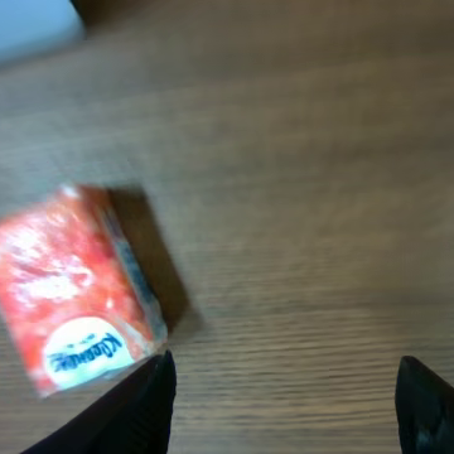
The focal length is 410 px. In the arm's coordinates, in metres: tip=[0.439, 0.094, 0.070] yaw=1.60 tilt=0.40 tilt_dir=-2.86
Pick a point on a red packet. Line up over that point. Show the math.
Red packet: at (59, 271)
Going straight down, the gripper lands at: (305, 300)
Error right in the picture ≈ -0.093 m
Error up in the picture ≈ 0.014 m
Picture right, in the arm's axes = (cos(yaw), sin(yaw)) = (cos(1.60), sin(1.60)) = (-0.029, 1.000)
Picture up, in the arm's axes = (-sin(yaw), cos(yaw)) = (-1.000, -0.029)
Move = error right · picture right + error up · picture up = -0.093 · (-0.029, 1.000) + 0.014 · (-1.000, -0.029) = (-0.011, -0.093) m
Goal = tip + move = (0.439, 0.094) + (-0.011, -0.093) = (0.428, 0.001) m
Length of the move = √((-0.011)² + (-0.093)²) = 0.094 m
Lined up already (within 0.02 m)? 0.094 ≥ 0.02, so no
